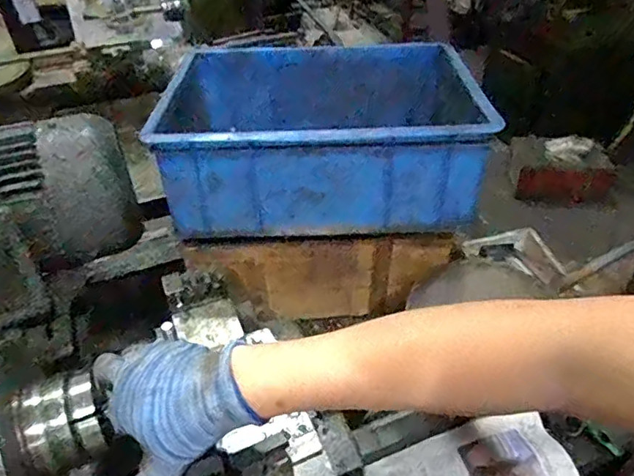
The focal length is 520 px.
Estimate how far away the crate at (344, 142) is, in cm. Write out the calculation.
Endpoints: (140, 135), (505, 126)
True span ≈ 50.4 cm
Apparent span = sqrt((505 - 140)^2 + (135 - 126)^2) = 365 px
Distance from the camera = focal length * true span / apparent span = 520 * 50.4 / 365 = 71.8 cm
